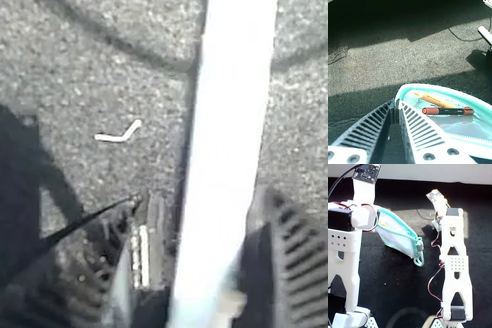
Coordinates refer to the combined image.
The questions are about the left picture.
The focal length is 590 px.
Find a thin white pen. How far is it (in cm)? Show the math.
Position in the image: (228, 86)
Edges: (182, 194), (250, 202)
Size in the image = sqrt((250 - 182)**2 + (202 - 194)**2) = 68 px
Actual size ~ 1.4 cm
Depth = focal length * actual size / size in the image = 590 * 1.4 / 68 = 12.1 cm
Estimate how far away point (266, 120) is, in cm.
12.5
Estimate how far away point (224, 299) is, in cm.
11.9
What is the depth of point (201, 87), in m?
0.12
